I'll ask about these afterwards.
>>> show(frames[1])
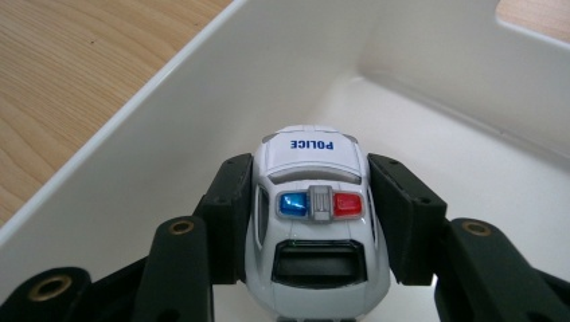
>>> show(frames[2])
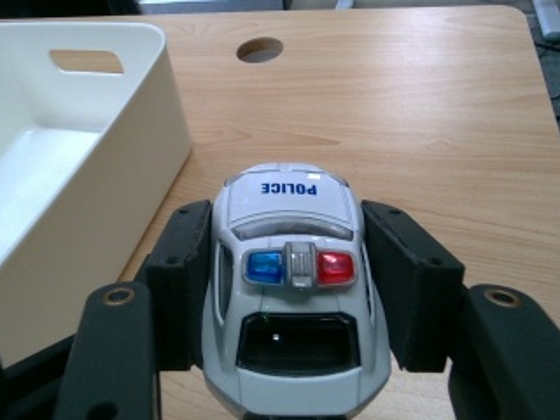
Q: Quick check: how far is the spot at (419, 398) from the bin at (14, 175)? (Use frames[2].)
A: About 0.341 m.
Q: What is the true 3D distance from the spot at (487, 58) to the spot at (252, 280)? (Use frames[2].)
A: About 0.359 m.
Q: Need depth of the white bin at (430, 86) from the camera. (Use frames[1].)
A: About 0.166 m.
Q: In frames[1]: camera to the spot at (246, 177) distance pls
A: About 0.087 m.
